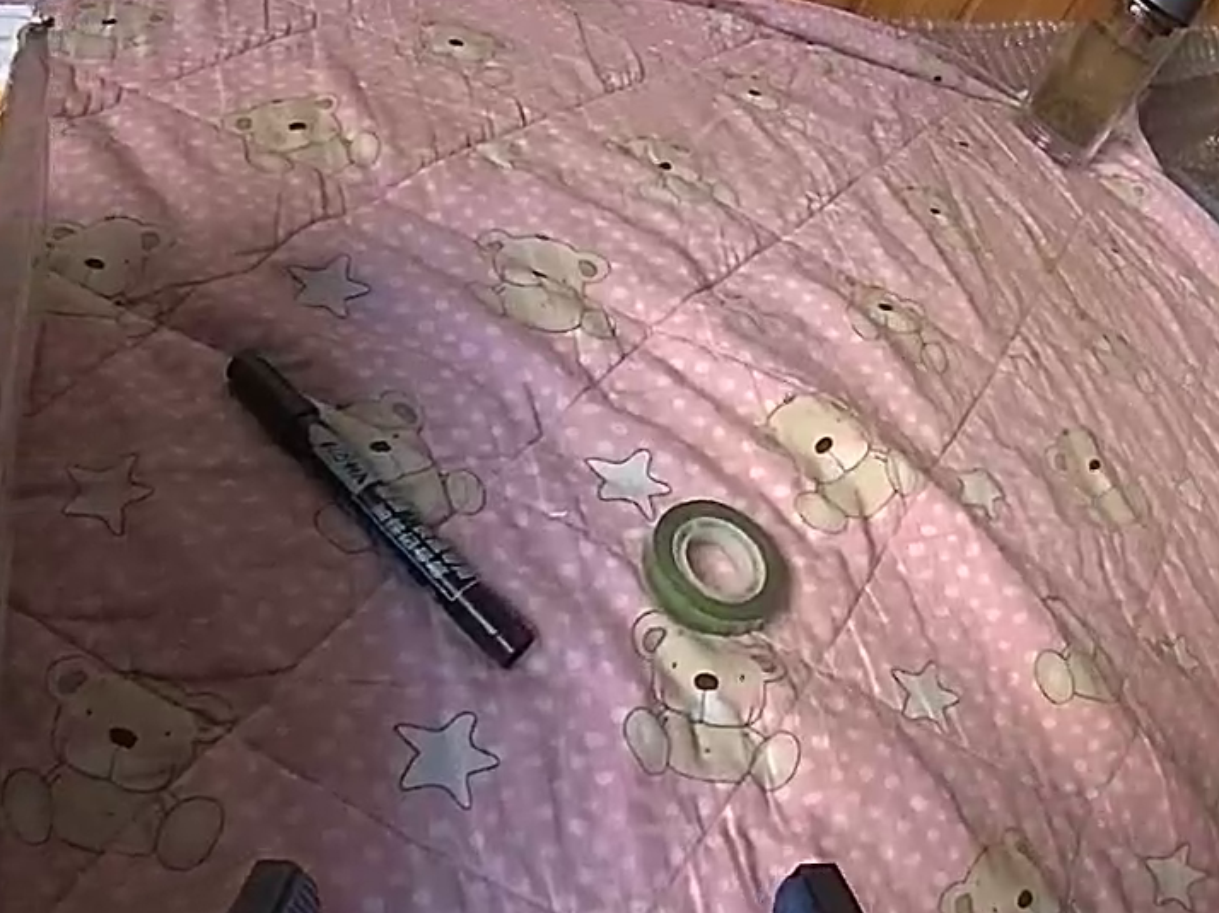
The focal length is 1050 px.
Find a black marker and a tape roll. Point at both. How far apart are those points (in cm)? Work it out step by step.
Black marker: pixel (292, 422), depth ≈ 32.1 cm
Tape roll: pixel (711, 569), depth ≈ 35.3 cm
Offset across the image ≈ 14.3 cm
Depth offset = 35.3 - 32.1 = 3.2 cm
Total distance = sqrt(offset across the image^2 + depth offset^2) = sqrt(14.3^2 + 3.2^2) = 14.7 cm
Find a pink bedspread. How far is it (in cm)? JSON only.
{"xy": [606, 238], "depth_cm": 42.0}
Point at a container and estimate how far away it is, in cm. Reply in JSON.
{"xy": [1108, 60], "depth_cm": 61.0}
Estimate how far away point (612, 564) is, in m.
0.338
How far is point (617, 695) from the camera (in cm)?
31.4
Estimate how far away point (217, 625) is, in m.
0.287
